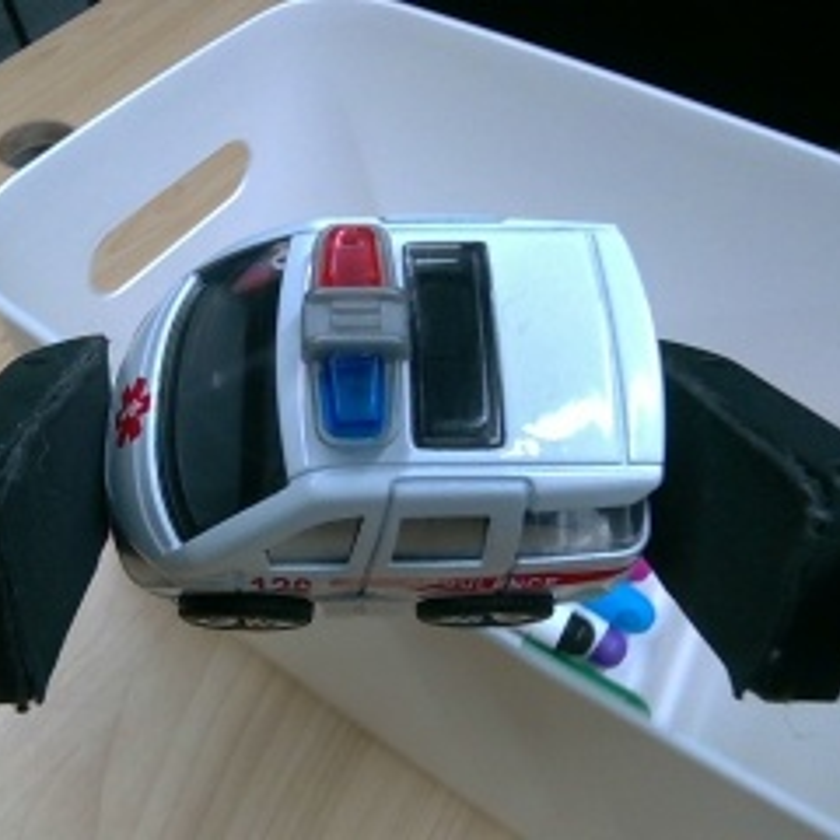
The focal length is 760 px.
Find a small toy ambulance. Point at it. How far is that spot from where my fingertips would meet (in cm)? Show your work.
Where the fingertips would meet: at (352, 386), depth ≈ 10.8 cm
Small toy ambulance: at (386, 425), depth ≈ 8.2 cm
Forward = object depth - fingertip depth = 8.2 - 10.8 = -2.6 cm
Right of the fingertips ≈ 0.3 cm
Down from the fingertips ≈ 0.5 cm
Straight-line distance = sqrt(forward^2 + right^2 + down^2) = sqrt((-2.6)^2 + 0.3^2 + 0.5^2) = 2.7 cm
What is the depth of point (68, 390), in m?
0.090
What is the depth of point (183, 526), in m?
0.090
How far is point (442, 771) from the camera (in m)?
0.230
